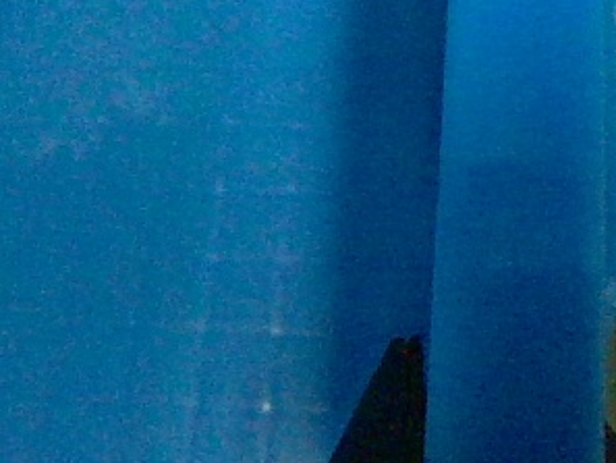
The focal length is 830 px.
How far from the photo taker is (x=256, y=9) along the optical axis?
0.272 meters

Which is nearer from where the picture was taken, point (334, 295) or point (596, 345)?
point (596, 345)

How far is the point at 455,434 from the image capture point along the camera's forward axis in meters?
0.070

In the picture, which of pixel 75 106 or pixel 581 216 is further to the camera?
pixel 75 106

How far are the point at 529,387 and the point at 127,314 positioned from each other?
0.192 m

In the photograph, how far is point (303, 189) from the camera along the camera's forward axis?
0.254 metres

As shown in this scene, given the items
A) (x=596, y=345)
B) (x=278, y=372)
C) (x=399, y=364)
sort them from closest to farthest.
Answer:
(x=596, y=345) → (x=399, y=364) → (x=278, y=372)

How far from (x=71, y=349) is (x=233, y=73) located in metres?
0.097

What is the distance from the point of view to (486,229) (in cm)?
7.3

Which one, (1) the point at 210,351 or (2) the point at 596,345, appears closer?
(2) the point at 596,345

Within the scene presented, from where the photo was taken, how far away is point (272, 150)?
0.259 metres

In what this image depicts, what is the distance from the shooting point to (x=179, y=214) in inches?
10.18

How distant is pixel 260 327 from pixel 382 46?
3.84 inches

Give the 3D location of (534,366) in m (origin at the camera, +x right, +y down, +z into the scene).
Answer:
(0.019, 0.011, 0.070)

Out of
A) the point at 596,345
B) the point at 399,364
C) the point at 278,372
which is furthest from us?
the point at 278,372

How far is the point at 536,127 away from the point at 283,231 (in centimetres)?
18.0

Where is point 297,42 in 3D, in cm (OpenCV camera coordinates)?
(-0.3, -6.2, 26.7)

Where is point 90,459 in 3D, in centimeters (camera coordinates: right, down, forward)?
(-5.8, 6.1, 23.5)

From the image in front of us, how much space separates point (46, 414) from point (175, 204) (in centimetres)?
6.9

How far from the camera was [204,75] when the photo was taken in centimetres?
26.7

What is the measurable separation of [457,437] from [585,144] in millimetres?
28

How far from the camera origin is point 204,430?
0.753ft

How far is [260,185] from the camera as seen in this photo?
0.257m
